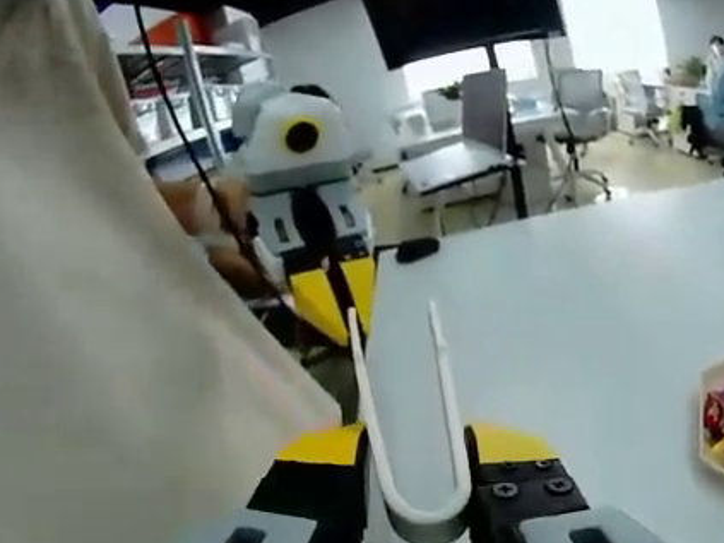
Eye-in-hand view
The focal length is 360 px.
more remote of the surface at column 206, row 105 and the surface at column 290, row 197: the surface at column 206, row 105
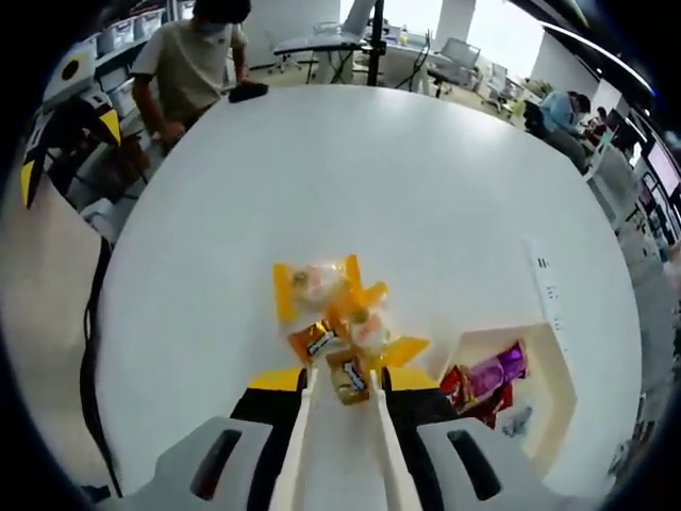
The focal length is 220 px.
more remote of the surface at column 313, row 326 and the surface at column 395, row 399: the surface at column 313, row 326
